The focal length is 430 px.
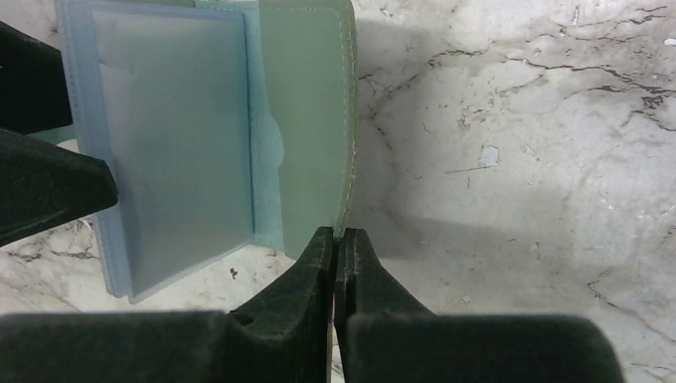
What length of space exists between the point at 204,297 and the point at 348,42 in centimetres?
15.1

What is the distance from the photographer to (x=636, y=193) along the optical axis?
13.7cm

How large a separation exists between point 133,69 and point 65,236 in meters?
0.170

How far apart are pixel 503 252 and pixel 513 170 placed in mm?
32

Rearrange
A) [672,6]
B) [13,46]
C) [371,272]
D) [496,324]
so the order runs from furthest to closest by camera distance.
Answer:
[13,46] → [672,6] → [371,272] → [496,324]

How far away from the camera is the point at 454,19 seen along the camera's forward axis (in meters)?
0.145

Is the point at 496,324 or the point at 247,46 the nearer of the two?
the point at 496,324

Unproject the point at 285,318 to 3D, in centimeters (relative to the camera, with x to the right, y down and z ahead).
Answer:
(-0.9, 2.2, 7.5)

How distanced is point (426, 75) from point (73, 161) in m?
0.114

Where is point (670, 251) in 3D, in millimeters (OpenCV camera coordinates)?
(112, 20, 138)

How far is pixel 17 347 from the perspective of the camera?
34 millimetres

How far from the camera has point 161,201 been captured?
5.76 inches

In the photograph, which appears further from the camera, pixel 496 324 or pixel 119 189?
pixel 119 189

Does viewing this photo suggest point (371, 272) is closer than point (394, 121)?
Yes

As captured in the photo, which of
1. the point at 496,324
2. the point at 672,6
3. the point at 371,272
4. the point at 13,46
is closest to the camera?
the point at 496,324

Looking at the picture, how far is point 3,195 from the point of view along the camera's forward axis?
11.6 cm

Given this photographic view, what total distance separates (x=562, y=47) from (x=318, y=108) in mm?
84

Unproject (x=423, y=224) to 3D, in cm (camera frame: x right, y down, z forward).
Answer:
(3.4, 1.3, 16.9)

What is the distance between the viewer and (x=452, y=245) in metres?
0.167

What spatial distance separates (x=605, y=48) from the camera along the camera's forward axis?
0.130 metres

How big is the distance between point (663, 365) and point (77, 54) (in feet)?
0.701

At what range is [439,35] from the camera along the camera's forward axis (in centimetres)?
14.8

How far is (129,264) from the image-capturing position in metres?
0.143
